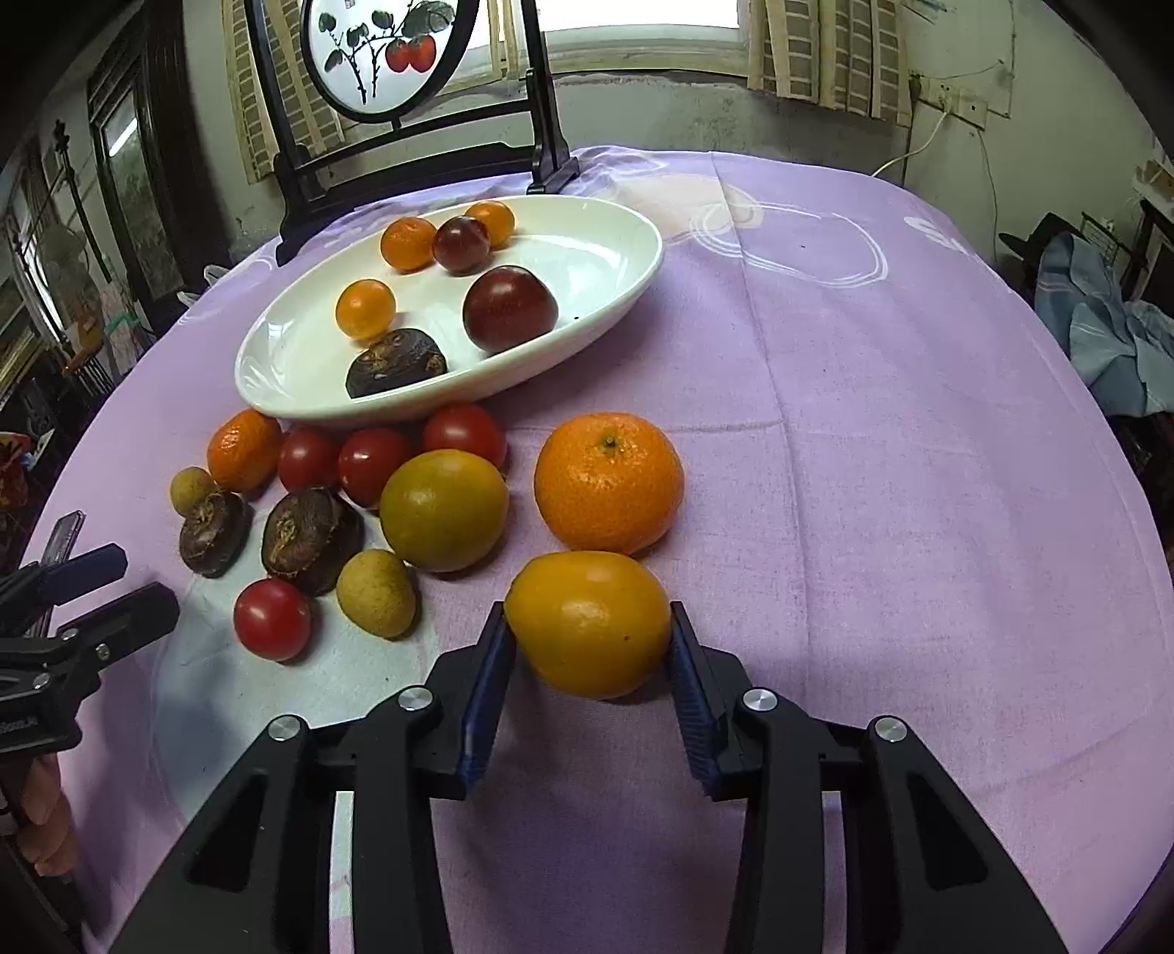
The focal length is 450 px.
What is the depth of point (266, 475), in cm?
17.4
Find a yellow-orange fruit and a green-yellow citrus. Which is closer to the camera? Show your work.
Yellow-orange fruit: pixel (588, 646), depth: about 9.6 cm
Green-yellow citrus: pixel (445, 510), depth: about 12.4 cm
Depths: 9.6 < 12.4
Answer: yellow-orange fruit
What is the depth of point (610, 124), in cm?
75.5
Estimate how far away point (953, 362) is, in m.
0.178
